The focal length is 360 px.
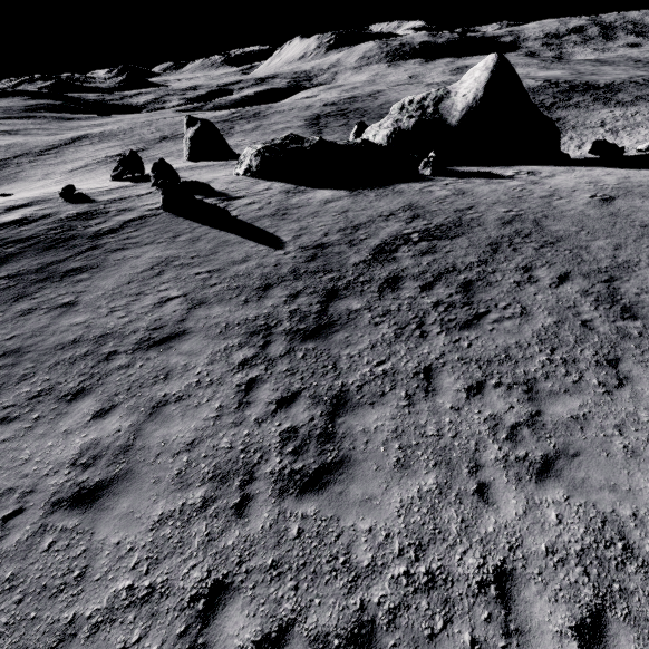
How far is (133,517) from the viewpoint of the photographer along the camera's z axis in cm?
605

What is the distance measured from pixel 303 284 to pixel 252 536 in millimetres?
7497

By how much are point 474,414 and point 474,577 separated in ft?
9.79

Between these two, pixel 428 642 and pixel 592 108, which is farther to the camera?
pixel 592 108

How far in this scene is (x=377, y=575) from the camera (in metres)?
5.15

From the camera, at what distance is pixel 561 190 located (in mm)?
16943

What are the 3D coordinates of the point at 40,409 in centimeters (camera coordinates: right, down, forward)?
(-649, 195, 805)

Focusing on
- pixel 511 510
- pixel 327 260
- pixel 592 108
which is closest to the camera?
pixel 511 510

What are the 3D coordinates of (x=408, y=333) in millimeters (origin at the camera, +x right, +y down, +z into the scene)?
(2193, 255, 9348)

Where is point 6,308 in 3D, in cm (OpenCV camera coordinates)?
(-1016, -51, 1128)

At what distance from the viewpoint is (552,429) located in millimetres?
6882

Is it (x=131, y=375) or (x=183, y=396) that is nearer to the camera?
(x=183, y=396)

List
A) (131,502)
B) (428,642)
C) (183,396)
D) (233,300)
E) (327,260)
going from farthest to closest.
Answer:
1. (327,260)
2. (233,300)
3. (183,396)
4. (131,502)
5. (428,642)

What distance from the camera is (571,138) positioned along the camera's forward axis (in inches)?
1800

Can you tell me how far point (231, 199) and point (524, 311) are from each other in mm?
14515

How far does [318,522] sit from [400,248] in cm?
988

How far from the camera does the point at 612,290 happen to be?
404 inches

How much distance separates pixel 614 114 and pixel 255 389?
68973 mm

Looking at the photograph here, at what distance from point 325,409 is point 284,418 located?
0.87m

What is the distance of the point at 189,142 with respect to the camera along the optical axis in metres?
39.1

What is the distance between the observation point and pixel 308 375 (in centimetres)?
842

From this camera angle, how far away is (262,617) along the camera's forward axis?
15.9ft

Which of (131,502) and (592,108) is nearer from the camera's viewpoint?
(131,502)
